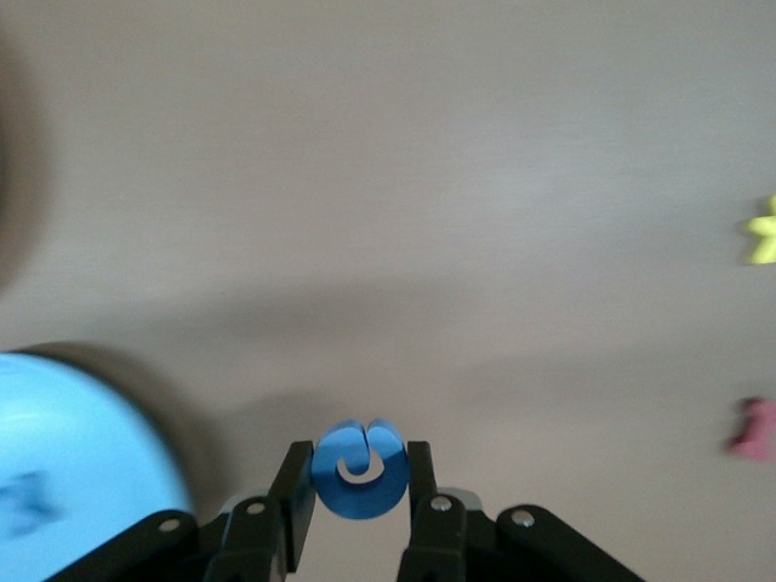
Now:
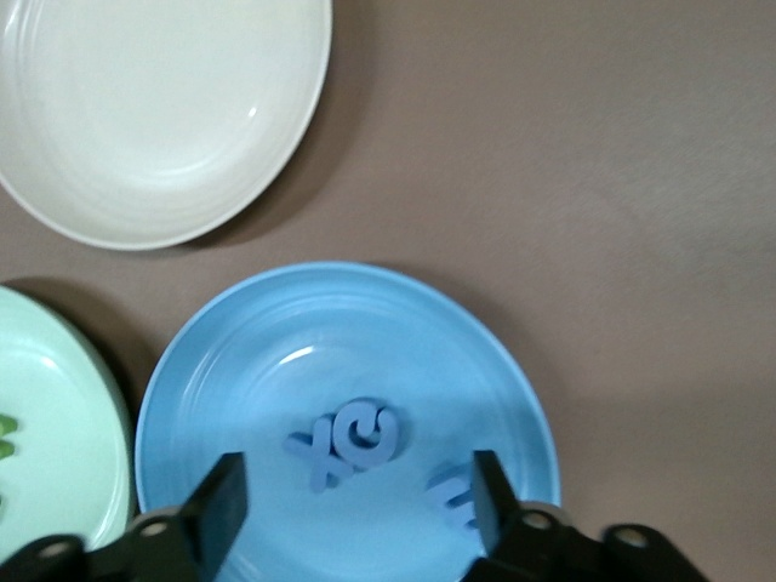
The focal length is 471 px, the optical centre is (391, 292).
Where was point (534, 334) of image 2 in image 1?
[173, 397]
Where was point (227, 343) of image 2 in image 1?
out of view
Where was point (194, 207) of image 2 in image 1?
out of view
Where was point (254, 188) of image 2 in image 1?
out of view
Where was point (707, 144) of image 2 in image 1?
[297, 243]
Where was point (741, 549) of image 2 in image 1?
[339, 560]
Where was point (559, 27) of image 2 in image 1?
[176, 138]
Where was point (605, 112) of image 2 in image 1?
[217, 213]
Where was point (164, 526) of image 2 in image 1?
on the gripper
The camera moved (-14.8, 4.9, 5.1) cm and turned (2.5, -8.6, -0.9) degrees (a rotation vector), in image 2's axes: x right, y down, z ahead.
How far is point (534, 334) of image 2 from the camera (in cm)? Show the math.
Match in image 1: (173, 397)
Lens distortion: small
Corrected for the turn = (173, 397) rotated by (-2.5, 8.6, 0.9) degrees = (250, 410)
Disparity in x = 250 − 534 = -284 px
Pixels from centre = 250 − 391 = -141 px
Depth = (focal length × move right − pixels from centre × move ahead) / disparity = (471 × (-14.8) − (-141) × 5.1) / (-284) = (-6970.8 − (-719.1)) / (-284) = -6251.7 / (-284) = 22.0 cm
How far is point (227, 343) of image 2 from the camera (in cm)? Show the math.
Match in image 1: out of view, so can't triangulate
Estimated depth ≈ 23.1 cm
